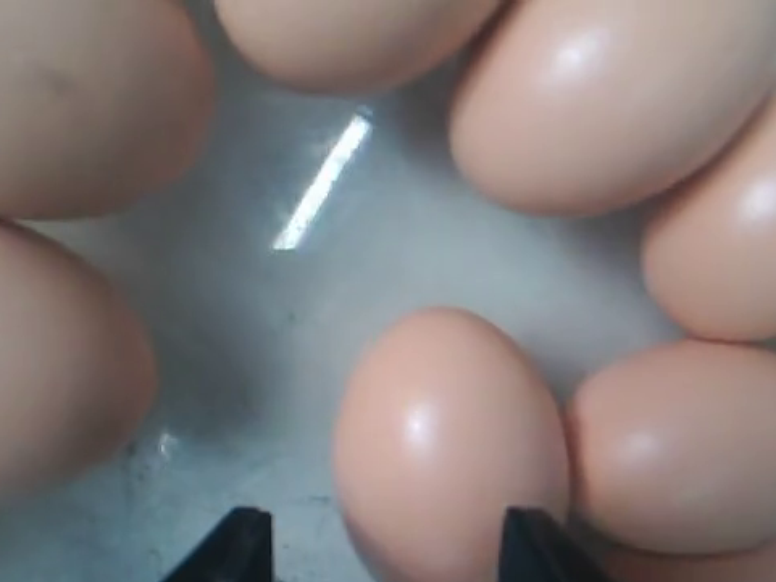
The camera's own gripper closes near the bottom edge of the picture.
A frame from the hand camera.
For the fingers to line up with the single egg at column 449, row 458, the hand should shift 9 millimeters to the right.
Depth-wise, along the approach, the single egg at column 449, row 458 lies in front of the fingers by 9 millimeters.
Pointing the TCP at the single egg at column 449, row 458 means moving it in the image up.
